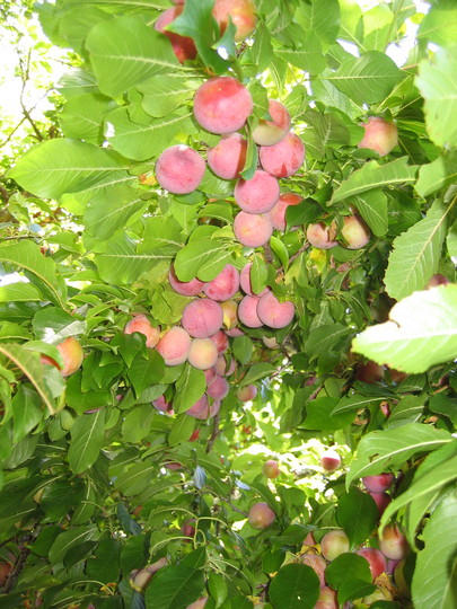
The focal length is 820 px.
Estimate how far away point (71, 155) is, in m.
0.617
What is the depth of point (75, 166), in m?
0.621
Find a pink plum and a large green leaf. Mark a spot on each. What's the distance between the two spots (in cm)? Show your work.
Pink plum: pixel (222, 105), depth ≈ 53.3 cm
Large green leaf: pixel (69, 168), depth ≈ 61.8 cm
Gap in the image plane ≈ 11.9 cm
Depth gap = 61.8 − 53.3 = 8.5 cm
Total distance = √(gap in the image plane² + depth gap²) = √(11.9² + 8.5²) = 14.6 cm
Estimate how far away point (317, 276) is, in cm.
78.6
